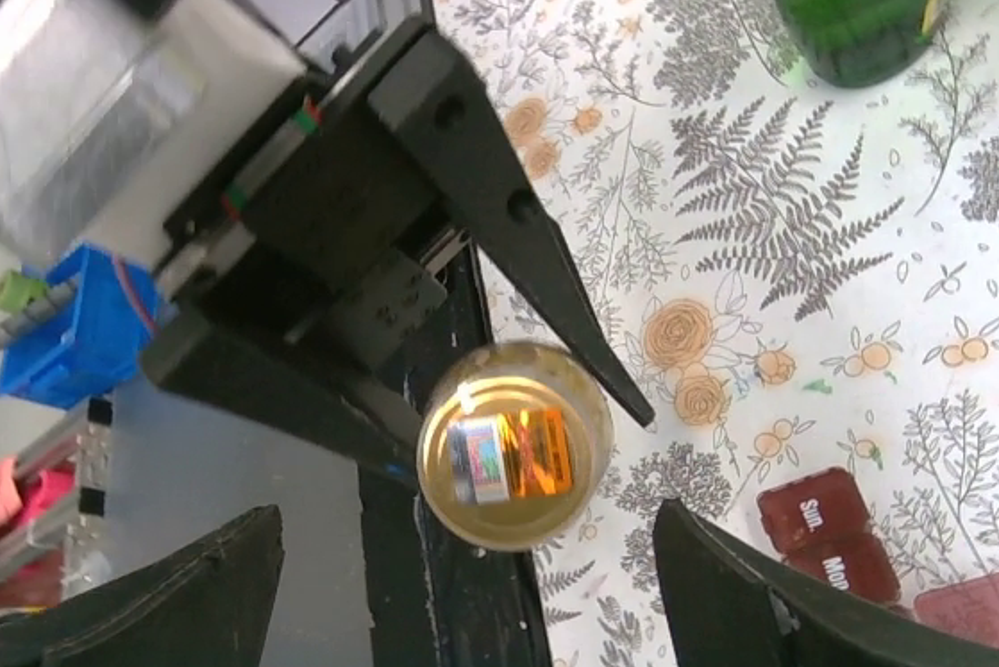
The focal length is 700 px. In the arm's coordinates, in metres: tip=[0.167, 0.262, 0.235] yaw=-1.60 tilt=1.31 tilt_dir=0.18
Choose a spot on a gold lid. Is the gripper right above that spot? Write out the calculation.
Gold lid: pixel (520, 521)
Spot straight below the gripper: (484, 524)
Offset right in the image ~ 0.007 m
Offset up in the image ~ 0.000 m
Image right, in the arm's axes = (cos(yaw), sin(yaw)) = (cos(-1.60), sin(-1.60)) = (-0.029, -1.000)
Image up, in the arm's axes = (-sin(yaw), cos(yaw)) = (1.000, -0.029)
Move = offset right * image right + offset up * image up = 0.007 * (-0.029, -1.000) + 0.000 * (1.000, -0.029) = (0.000, -0.007) m
Goal = tip + move = (0.167, 0.262) + (0.000, -0.007) = (0.167, 0.255) m
Length of the move = sqrt(0.000**2 + (-0.007)**2) = 0.007 m
Lined up (within 0.02 m)? 0.007 < 0.02, so yes
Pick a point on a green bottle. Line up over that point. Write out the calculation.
Green bottle: pixel (858, 38)
Spot straight below the gripper: (484, 524)
Offset right in the image ~ 0.088 m
Offset up in the image ~ 0.252 m
Image right, in the arm's axes = (cos(yaw), sin(yaw)) = (cos(-1.60), sin(-1.60)) = (-0.029, -1.000)
Image up, in the arm's axes = (-sin(yaw), cos(yaw)) = (1.000, -0.029)
Move = offset right * image right + offset up * image up = 0.088 * (-0.029, -1.000) + 0.252 * (1.000, -0.029) = (0.249, -0.095) m
Goal = tip + move = (0.167, 0.262) + (0.249, -0.095) = (0.416, 0.167) m
Length of the move = sqrt(0.249**2 + (-0.095)**2) = 0.267 m
Lined up before the move (within 0.02 m)? 0.267 >= 0.02, so no
